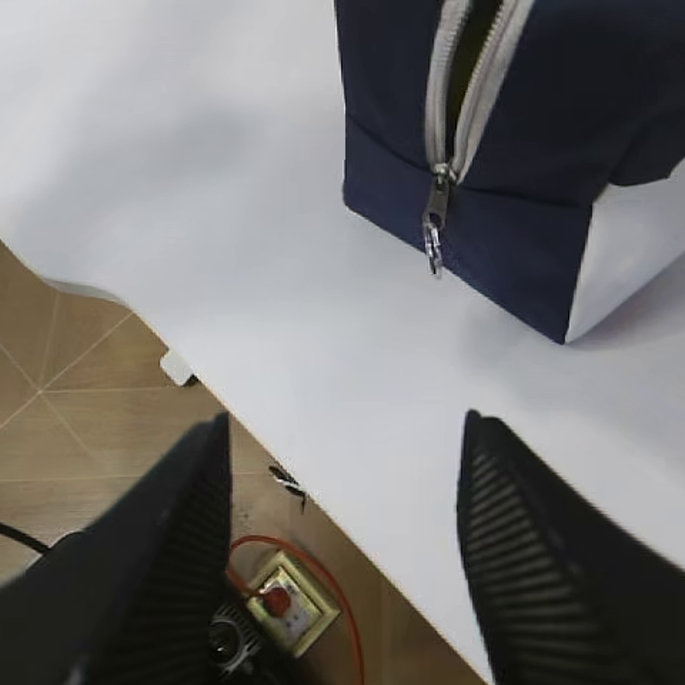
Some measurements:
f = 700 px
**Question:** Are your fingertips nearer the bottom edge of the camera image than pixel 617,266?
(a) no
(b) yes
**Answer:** b

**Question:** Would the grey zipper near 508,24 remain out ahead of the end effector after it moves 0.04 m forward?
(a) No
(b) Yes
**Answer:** b

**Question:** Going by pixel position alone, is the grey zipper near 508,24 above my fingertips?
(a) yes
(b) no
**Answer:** a

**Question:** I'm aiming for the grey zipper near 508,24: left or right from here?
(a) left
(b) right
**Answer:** b

